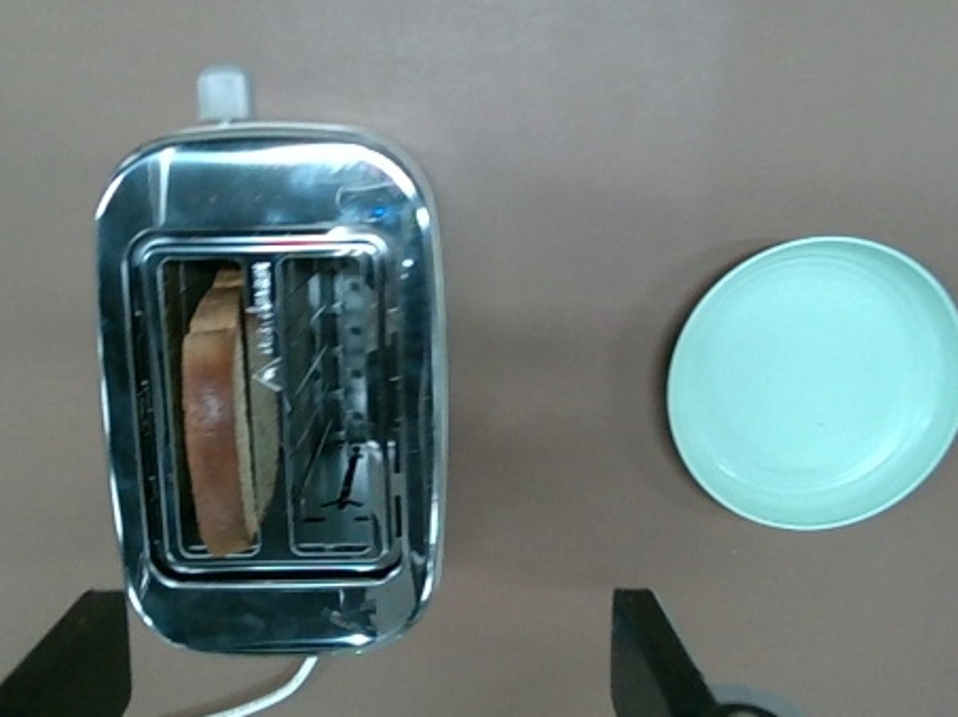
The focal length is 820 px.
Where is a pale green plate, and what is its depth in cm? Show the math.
Location: (821, 362)
Endpoints: (819, 237), (819, 527)
Apparent size = 527 - 237 = 290 px
Real size ≈ 19.8 cm
Depth = focal length × real size / apparent size = 820 × 19.8 / 290 = 56.0 cm
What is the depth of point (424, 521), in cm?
38.3
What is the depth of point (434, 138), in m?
0.528
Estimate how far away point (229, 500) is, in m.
0.334
